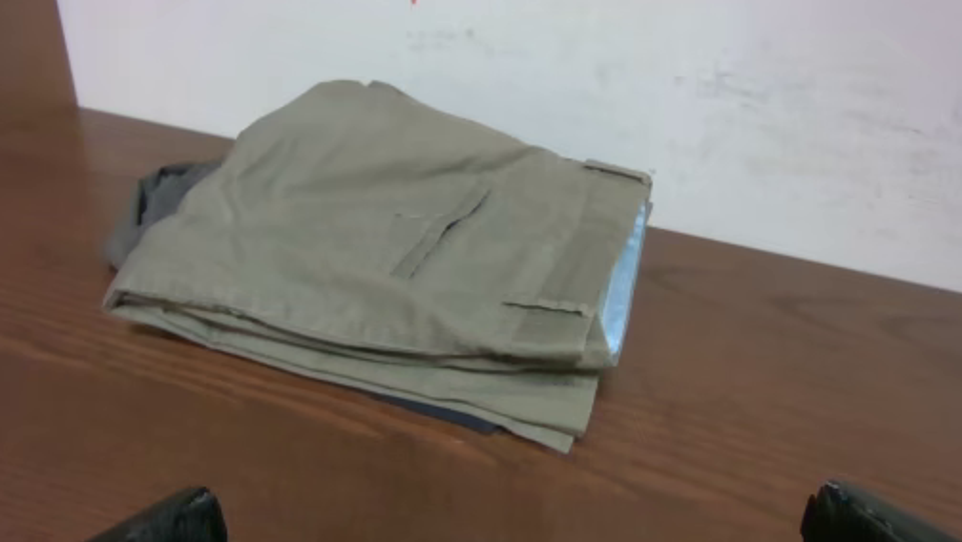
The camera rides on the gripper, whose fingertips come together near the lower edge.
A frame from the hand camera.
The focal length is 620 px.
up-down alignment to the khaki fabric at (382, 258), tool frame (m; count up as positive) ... -0.066
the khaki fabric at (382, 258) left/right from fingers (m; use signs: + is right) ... -0.077
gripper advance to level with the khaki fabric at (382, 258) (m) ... 0.265
